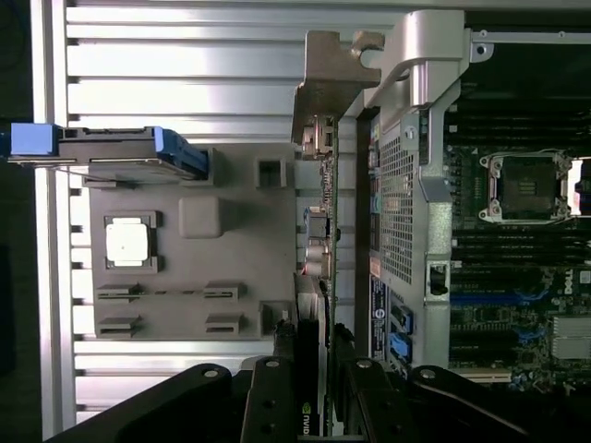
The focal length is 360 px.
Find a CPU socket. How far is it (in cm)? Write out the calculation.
Location: (528, 184)
Edge pixels: (488, 187), (568, 187)
Apparent span = 568 - 488 = 80 px
Real span ≈ 8.2 cm
Distance from the camera = focal length * real span / apparent span = 360 * 8.2 / 80 = 36.9 cm
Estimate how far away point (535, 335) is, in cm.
38.2
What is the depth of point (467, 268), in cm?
38.0
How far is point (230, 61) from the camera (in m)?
0.387
